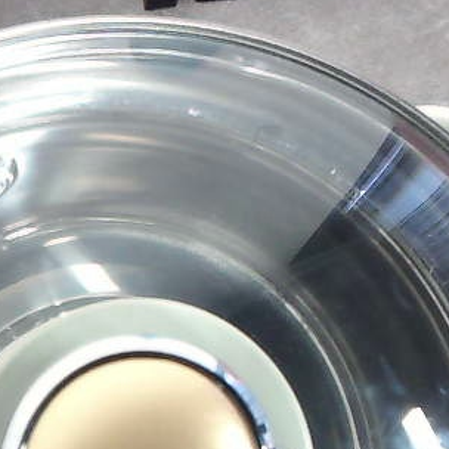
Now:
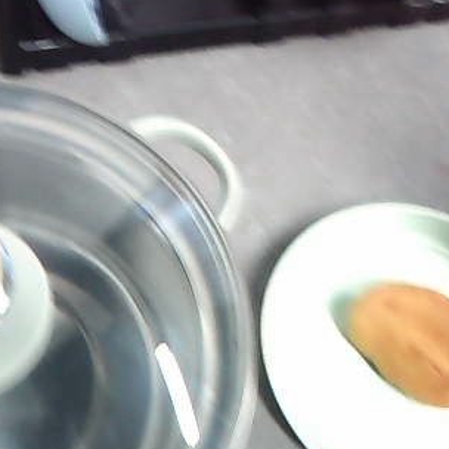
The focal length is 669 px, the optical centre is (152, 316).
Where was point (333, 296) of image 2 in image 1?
out of view
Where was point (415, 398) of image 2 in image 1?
out of view
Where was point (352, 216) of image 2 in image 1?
out of view
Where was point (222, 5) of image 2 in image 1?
out of view
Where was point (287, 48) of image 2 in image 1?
out of view
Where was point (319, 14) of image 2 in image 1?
out of view
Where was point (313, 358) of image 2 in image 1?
out of view
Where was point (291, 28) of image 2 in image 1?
out of view
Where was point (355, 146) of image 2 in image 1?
out of view
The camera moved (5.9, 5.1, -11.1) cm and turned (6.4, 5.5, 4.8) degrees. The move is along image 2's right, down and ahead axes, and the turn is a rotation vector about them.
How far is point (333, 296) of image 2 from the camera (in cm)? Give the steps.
Same point in image 1: out of view, so can't triangulate
Estimated depth: about 46.0 cm
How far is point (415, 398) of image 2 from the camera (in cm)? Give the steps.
Same point in image 1: out of view, so can't triangulate
Estimated depth: about 43.1 cm
